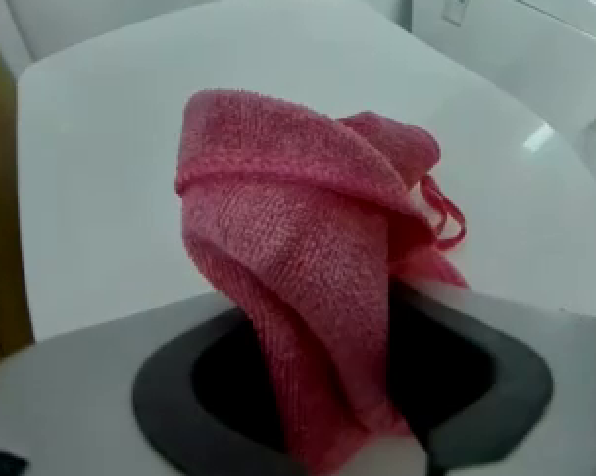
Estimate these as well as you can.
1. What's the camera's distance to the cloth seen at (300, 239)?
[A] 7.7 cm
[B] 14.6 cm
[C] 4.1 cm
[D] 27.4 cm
A
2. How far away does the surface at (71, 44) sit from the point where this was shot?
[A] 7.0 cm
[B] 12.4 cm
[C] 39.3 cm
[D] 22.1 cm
D
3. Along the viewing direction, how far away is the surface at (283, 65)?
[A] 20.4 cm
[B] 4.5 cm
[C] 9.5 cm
A
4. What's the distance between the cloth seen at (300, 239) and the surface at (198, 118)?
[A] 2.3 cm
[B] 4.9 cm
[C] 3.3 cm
B
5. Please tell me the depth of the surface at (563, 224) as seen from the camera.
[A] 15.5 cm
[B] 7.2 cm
A
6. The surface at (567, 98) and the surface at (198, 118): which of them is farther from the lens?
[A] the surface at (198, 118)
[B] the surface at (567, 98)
B
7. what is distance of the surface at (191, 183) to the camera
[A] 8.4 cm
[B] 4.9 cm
A
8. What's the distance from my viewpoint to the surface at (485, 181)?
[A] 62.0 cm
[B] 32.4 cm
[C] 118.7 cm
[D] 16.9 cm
D
